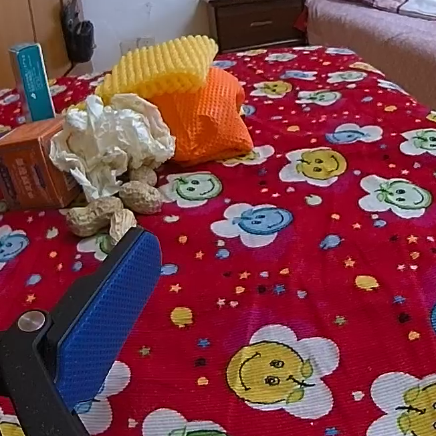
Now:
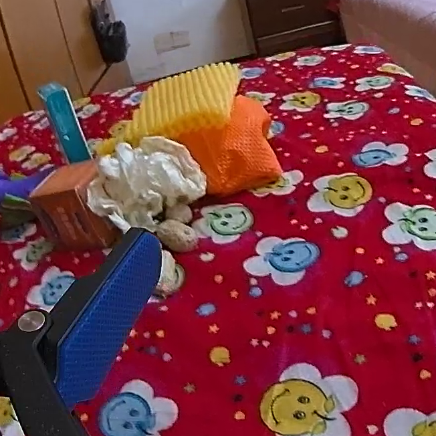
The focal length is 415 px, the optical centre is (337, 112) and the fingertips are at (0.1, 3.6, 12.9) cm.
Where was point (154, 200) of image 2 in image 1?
[119, 158]
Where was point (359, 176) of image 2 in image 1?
[333, 151]
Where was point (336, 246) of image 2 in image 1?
[309, 212]
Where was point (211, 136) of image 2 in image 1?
[184, 100]
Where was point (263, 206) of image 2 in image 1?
[233, 175]
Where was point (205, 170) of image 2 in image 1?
[175, 134]
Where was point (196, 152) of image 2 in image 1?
[168, 114]
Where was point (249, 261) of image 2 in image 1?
[217, 224]
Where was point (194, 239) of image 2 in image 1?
[159, 201]
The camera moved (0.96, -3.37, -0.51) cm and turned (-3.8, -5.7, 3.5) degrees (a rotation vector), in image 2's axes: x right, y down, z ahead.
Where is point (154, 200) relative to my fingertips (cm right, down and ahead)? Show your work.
Match in image 1: (119, 158)
Lens distortion: noticeable, but triangulation still works here
Corrected for the turn = (119, 158) rotated by (3.8, 5.7, -3.5) degrees = (172, 140)
Disparity in y = 140 - 200 = -60 px
Pixels from centre = 140 - 112 = 28 px
Depth = (focal length * move down - pixels from centre * move ahead) / disparity = (415 * (-3.37) - 28 * (-0.51)) / (-60) = (-1398.55 - (-14.28)) / (-60) = -1384.27 / (-60) = 23.1 cm
Right of the camera: about -11.2 cm
Down from the camera: about 5.4 cm
Offset = (right, down, depth) - fingertips = (-11.2, 5.4, 23.1) - (0.1, 3.6, 12.9) = (-11.3, 1.8, 10.2) cm
Would closing now pinch that exact spot? no
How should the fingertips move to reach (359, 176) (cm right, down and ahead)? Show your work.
Match in image 1: (333, 151)
Lens distortion: small
Corrected for the turn = (333, 151) rotated by (3.8, 5.7, -3.5) degrees = (376, 122)
Disparity in y = 122 - 176 = -54 px
Pixels from centre = 122 - 112 = 10 px
Depth = (focal length * move down - pixels from centre * move ahead) / disparity = (415 * (-3.37) - 10 * (-0.51)) / (-54) = (-1398.55 - (-5.1)) / (-54) = -1393.45 / (-54) = 25.8 cm
Right of the camera = (x - centre x) * depth / focal length = (359 - 337) * 25.8 / 415 = 1.4 cm
Down from the camera = (y - centre y) * depth / focal length = (176 - 112) * 25.8 / 415 = 4.0 cm
Offset = (right, down, depth) - fingertips = (1.4, 4.0, 25.8) - (0.1, 3.6, 12.9) = (1.3, 0.4, 12.9) cm
Would closing now pinch that exact spot? no
